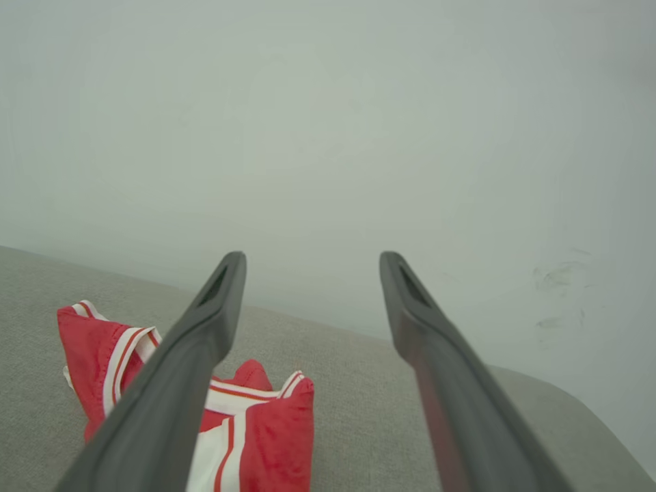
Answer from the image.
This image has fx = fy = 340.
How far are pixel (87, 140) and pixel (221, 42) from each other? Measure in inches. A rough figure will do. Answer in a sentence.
The estimated distance from pixel (221, 42) to pixel (87, 140) is 14 in.
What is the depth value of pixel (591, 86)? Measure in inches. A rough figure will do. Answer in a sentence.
The z-distance from the camera to pixel (591, 86) is 21 in.
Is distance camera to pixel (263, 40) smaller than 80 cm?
yes
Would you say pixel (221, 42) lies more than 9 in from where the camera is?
yes
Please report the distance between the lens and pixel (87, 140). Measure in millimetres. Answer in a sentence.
Relative to the camera, pixel (87, 140) sits at a depth of 654 mm.
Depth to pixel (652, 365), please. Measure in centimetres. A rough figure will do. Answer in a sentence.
The depth of pixel (652, 365) is 64 cm.
